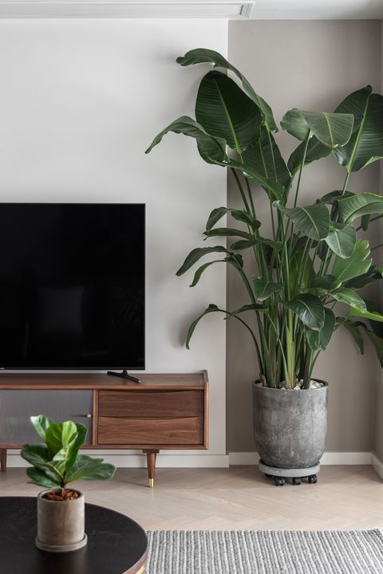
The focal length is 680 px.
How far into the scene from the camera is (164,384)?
3.44m

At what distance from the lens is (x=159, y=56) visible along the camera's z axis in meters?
3.70

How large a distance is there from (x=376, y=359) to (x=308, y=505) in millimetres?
1006

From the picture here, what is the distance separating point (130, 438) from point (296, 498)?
86cm

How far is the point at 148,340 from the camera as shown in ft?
12.3

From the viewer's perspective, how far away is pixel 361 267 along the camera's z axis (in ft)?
10.6

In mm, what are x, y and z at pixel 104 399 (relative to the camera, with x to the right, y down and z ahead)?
(-433, 565, 3420)

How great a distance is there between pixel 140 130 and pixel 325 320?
4.77ft

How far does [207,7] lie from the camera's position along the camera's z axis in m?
3.54

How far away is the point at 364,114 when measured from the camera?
3.51m

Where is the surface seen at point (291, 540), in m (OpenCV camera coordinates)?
(0.41, 1.04, 2.80)

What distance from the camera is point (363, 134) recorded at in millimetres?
3475

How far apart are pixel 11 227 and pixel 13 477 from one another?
1.31 m

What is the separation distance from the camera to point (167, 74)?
371 centimetres

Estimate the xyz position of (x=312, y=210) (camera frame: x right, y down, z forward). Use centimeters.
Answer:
(54, -34, 303)

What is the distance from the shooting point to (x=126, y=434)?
11.2 ft

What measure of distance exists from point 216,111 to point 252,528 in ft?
6.67

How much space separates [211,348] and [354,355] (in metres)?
0.81
